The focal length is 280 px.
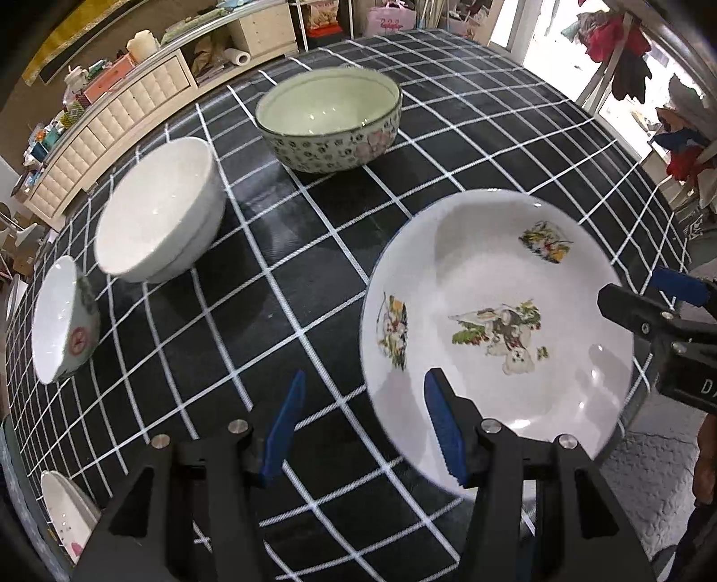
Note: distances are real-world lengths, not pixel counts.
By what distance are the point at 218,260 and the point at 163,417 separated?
12.5 centimetres

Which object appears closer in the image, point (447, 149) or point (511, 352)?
point (511, 352)

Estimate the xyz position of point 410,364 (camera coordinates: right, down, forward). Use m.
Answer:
(0.026, 0.034, 0.144)

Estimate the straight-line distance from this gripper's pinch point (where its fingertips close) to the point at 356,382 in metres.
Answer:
0.026

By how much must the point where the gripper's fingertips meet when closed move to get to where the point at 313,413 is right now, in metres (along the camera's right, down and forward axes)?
(-0.028, 0.031, 0.017)

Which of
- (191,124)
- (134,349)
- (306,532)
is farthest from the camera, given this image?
(191,124)

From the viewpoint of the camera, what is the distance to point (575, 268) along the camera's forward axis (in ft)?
0.486

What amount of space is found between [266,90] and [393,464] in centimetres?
39.8

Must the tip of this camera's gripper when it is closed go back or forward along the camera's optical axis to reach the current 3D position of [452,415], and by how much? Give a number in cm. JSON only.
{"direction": "back", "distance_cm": 5.1}

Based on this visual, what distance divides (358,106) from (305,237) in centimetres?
12.9

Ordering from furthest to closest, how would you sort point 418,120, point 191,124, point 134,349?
point 191,124 > point 418,120 > point 134,349

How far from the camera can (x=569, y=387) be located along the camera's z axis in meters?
0.137

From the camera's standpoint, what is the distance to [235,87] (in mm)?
263

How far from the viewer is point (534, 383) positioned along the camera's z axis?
0.141m

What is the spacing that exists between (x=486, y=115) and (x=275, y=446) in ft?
1.074

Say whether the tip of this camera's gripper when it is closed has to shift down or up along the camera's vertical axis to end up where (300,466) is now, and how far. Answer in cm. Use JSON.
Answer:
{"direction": "down", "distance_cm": 6.4}

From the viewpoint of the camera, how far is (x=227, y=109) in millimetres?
244

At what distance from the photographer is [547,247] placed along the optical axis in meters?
0.156

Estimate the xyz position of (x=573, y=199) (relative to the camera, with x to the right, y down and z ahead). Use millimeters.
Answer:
(198, -95, 188)

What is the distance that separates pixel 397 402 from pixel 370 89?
226 millimetres

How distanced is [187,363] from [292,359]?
3.15 inches

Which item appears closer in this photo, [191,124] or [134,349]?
[134,349]

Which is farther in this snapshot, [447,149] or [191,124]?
[191,124]

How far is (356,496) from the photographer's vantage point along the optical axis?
132 mm

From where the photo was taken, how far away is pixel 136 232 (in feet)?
0.526

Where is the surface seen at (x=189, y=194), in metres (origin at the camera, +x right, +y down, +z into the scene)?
(-0.143, -0.088, 0.181)

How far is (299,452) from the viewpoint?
141 mm
